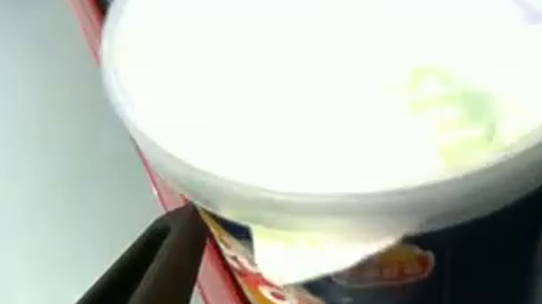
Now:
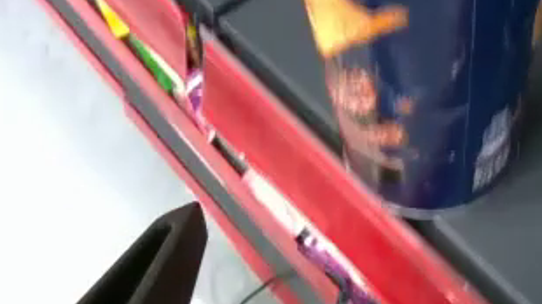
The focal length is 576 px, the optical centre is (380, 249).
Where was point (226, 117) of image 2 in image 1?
out of view
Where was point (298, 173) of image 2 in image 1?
out of view
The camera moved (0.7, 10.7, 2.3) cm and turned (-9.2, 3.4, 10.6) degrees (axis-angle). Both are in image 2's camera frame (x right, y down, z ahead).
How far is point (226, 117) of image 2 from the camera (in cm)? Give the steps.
In image 1: out of view, so can't triangulate
Estimated depth ≈ 27.2 cm
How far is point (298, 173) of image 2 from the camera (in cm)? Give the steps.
In image 1: out of view, so can't triangulate
Estimated depth ≈ 24.5 cm
